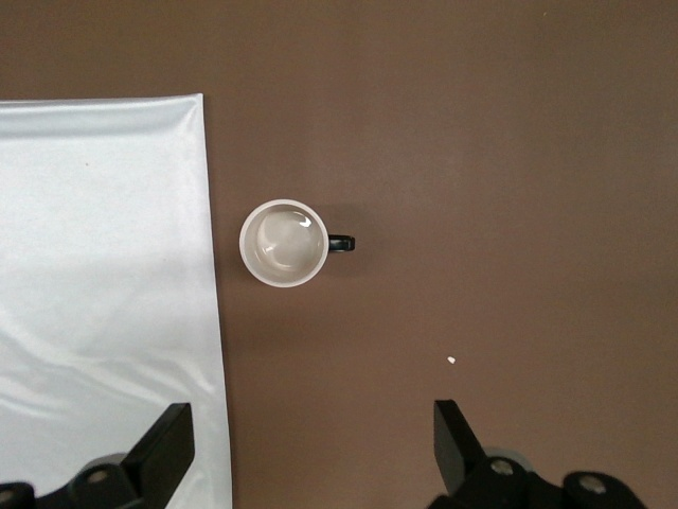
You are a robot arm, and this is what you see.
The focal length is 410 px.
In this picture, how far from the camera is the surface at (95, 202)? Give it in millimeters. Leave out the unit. 509
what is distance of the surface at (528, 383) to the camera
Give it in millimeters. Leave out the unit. 555
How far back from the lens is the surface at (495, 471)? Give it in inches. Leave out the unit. 4.0
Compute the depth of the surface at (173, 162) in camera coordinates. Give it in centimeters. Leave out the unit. 50.8
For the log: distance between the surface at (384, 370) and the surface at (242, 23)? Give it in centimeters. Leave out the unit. 47.3
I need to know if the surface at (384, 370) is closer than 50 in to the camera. yes
